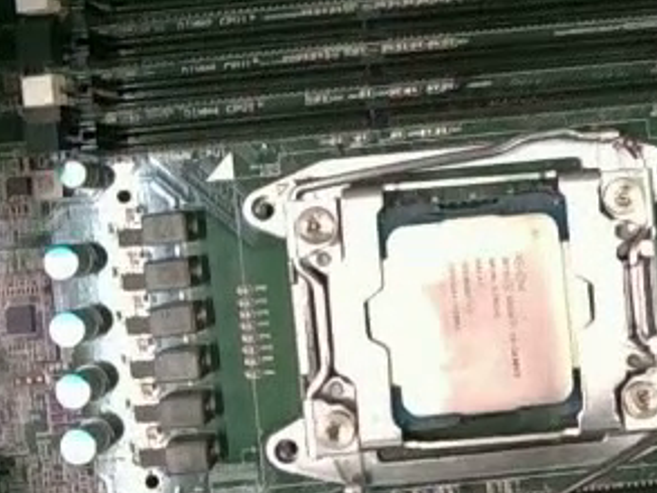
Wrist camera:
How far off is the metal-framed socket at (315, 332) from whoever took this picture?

about 20.8 cm

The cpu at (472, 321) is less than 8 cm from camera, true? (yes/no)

no

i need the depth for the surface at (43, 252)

about 22.0 cm

